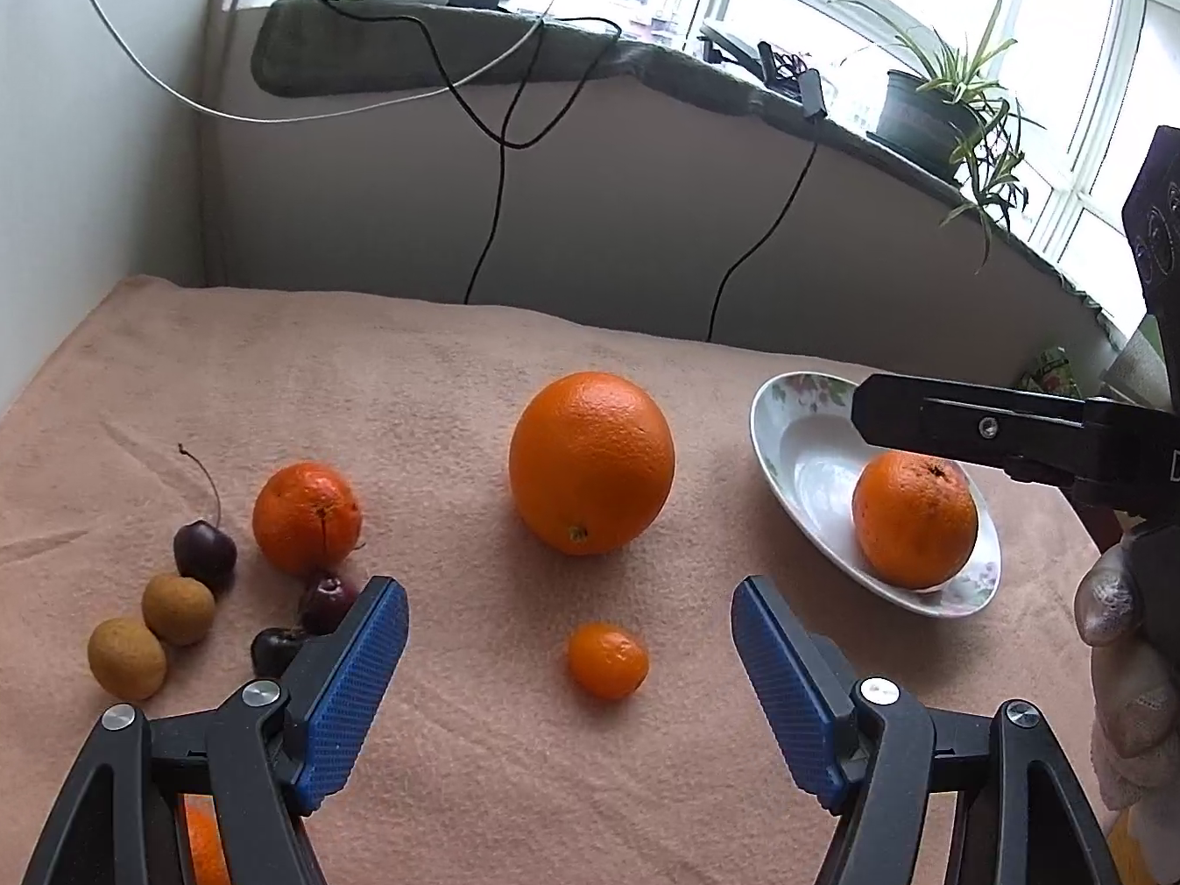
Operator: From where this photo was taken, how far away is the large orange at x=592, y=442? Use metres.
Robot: 0.18 metres
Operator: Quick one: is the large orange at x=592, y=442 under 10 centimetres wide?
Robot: yes
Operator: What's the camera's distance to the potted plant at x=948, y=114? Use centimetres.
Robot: 42 centimetres
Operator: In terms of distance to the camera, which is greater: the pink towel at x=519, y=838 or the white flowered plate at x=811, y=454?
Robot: the white flowered plate
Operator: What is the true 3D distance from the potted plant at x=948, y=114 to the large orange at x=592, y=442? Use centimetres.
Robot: 61 centimetres
